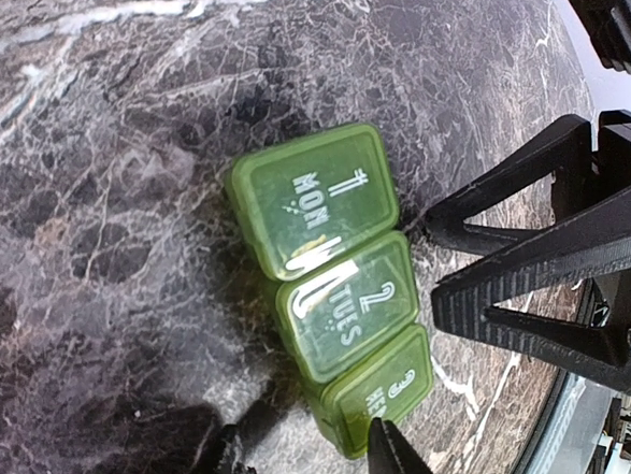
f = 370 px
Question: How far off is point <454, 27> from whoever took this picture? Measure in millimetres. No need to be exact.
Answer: About 171mm

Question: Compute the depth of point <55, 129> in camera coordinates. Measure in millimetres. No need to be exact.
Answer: About 70mm

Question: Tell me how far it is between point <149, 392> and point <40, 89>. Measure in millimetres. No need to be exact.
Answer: About 82mm

